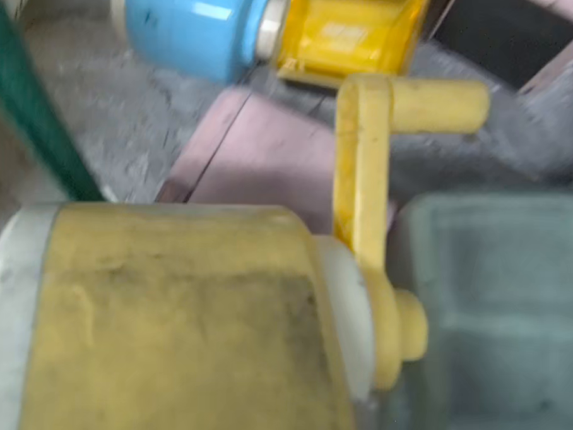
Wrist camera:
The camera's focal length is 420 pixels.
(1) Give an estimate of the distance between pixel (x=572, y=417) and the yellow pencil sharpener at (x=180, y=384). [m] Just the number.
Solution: 0.114
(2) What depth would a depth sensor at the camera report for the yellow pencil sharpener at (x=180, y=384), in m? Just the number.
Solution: 0.064
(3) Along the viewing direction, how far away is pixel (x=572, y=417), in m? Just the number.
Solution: 0.136
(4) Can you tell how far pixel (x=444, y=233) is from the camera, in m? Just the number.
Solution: 0.149
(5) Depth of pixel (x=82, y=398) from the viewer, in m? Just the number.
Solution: 0.058
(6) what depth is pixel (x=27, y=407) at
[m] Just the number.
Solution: 0.055
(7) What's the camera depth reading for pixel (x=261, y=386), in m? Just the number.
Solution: 0.068
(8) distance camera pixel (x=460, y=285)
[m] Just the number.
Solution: 0.144
